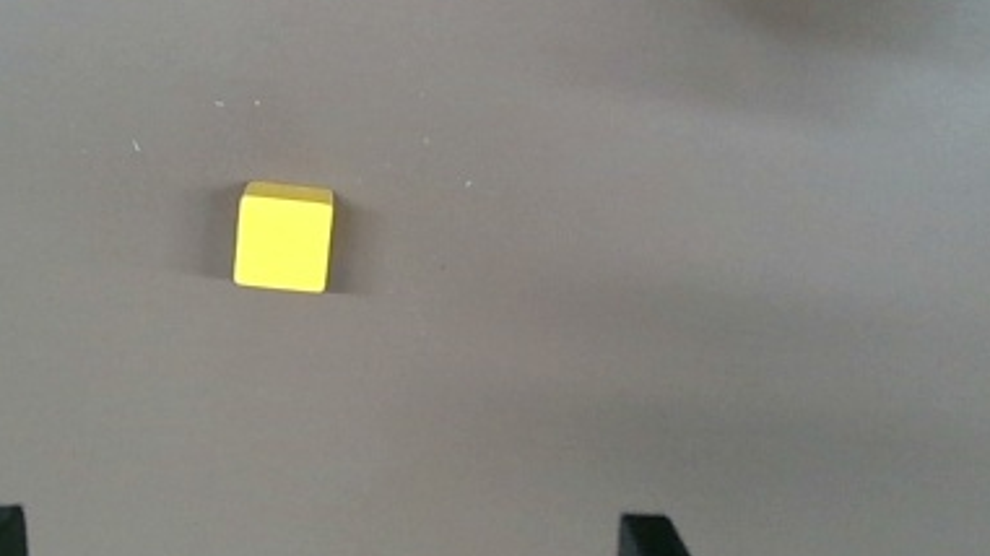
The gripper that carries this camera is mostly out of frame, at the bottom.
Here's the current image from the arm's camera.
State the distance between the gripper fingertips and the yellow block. about 14.4 in
